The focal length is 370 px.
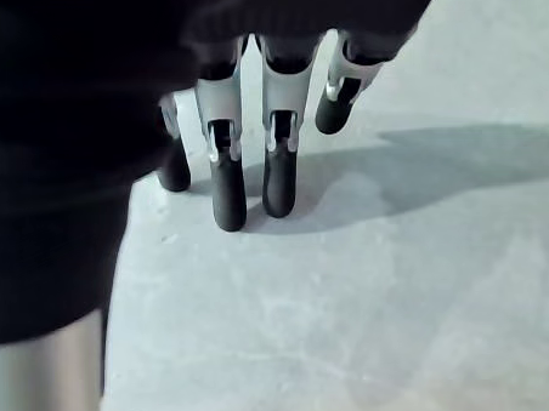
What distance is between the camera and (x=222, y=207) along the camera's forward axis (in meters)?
0.144

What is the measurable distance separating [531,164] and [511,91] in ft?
0.117

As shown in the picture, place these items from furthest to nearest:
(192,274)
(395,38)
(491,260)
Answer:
1. (491,260)
2. (192,274)
3. (395,38)

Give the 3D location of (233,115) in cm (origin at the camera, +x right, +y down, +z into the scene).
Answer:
(-1.4, -3.1, 12.6)

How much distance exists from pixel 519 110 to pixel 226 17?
0.563ft

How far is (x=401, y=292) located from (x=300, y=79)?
0.097 m

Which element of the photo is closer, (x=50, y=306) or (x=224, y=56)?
(x=50, y=306)

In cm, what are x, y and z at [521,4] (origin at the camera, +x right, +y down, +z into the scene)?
(12.1, -9.9, 19.7)

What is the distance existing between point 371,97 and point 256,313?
0.109 metres

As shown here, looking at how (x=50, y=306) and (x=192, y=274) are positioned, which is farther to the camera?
(x=192, y=274)

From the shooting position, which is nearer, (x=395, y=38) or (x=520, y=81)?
(x=395, y=38)

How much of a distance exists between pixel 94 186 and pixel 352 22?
0.060 m

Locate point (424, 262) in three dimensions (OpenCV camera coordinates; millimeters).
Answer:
(63, 24, 163)

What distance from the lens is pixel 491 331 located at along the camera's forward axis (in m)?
0.161

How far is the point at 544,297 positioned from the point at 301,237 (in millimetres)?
108

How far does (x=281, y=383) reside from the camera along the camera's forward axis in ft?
0.470

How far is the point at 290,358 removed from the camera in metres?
0.146

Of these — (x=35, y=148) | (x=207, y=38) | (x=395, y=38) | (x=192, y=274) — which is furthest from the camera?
(x=192, y=274)

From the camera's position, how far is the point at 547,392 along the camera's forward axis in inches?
6.29

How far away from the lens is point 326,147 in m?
0.166

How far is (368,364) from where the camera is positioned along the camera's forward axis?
0.494ft

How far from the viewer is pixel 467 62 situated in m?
0.186

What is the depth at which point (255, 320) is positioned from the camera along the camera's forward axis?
0.147m
